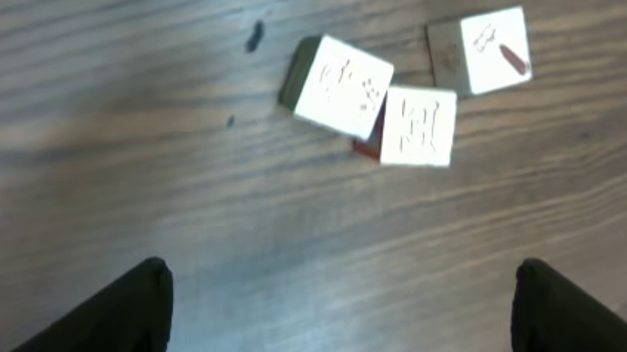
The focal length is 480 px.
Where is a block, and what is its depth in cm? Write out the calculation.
Pixel: (479, 53)
Endpoints: (434, 64), (528, 44)
Apparent span = sqrt((528 - 434)**2 + (64 - 44)**2) = 96 px
True span ~ 3.9 cm
Distance from the camera = focal length * true span / apparent span = 480 * 3.9 / 96 = 19.5 cm
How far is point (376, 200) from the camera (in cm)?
21.4
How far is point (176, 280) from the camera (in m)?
0.191
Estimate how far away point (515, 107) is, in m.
0.231
